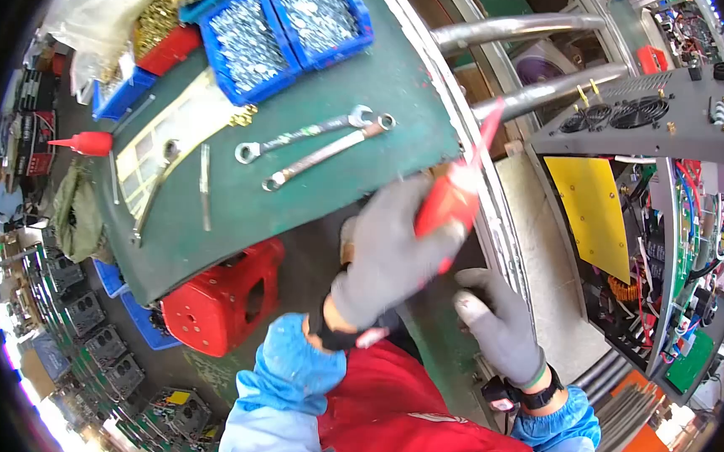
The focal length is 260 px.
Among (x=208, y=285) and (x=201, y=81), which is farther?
(x=208, y=285)

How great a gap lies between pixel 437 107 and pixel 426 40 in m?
0.123

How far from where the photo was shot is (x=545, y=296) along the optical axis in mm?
397

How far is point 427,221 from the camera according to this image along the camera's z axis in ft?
0.740

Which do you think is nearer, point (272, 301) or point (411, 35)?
point (411, 35)

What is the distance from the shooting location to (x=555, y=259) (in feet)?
1.253

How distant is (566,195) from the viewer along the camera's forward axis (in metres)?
0.309

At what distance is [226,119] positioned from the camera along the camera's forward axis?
1.040ft

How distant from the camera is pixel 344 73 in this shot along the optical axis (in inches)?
12.13

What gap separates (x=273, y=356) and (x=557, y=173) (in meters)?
0.450

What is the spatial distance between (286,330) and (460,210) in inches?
8.55

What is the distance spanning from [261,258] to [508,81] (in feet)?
3.474

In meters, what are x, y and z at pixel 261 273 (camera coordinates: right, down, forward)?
(-0.397, 0.189, 0.951)

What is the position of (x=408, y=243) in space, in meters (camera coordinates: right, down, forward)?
(0.036, 0.014, 0.201)

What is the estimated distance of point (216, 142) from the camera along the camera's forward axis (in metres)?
0.323

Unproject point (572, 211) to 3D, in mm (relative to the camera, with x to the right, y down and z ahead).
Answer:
(336, -20, 312)

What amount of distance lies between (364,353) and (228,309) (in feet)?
1.527

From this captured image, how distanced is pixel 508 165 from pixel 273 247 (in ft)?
3.247

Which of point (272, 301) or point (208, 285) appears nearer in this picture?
point (208, 285)

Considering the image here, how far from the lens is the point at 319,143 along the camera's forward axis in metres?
0.321

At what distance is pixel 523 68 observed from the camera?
0.868 metres
